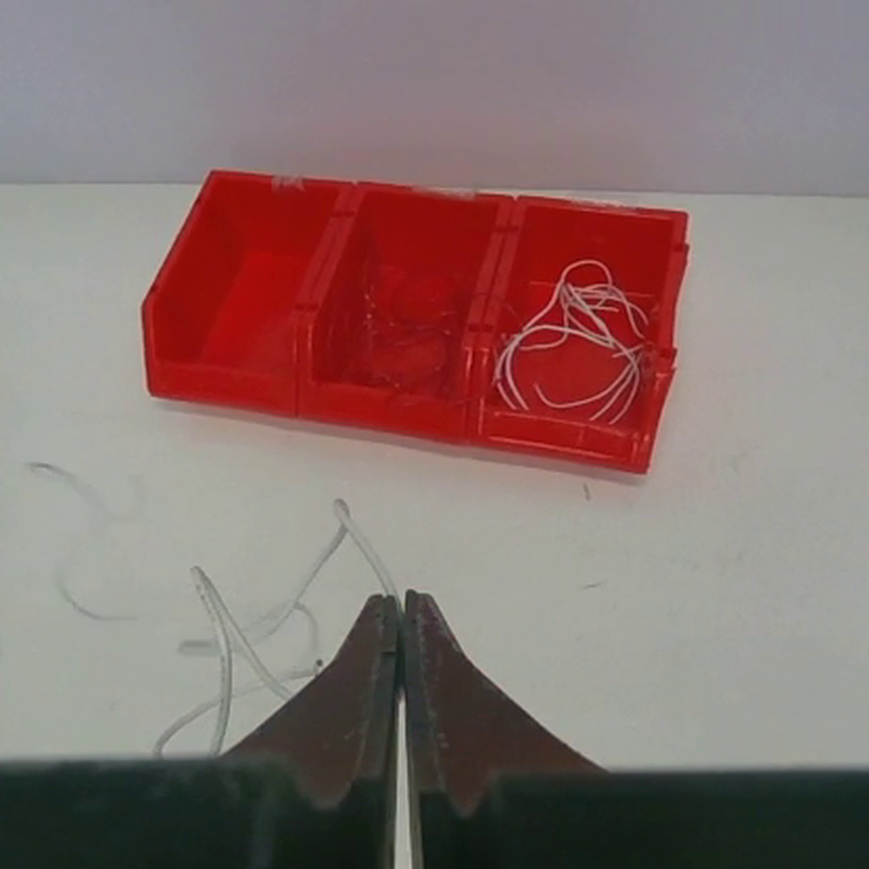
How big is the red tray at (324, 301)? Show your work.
True size ≈ 36.0 cm
Edge pixels: (154, 284), (673, 343)
Apparent size = sqrt((673 - 154)^2 + (343 - 284)^2) = 522 px
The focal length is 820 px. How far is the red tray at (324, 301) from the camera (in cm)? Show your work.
Depth = focal length * true size / apparent size = 820 * 36.0 / 522 = 56.6 cm
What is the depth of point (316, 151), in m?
0.684
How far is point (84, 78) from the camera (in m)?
0.656
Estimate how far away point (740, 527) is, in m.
0.526
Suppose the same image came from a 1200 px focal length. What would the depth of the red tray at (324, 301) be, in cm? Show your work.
Depth = focal length * true size / apparent size = 1200 * 36.0 / 522 = 82.8 cm
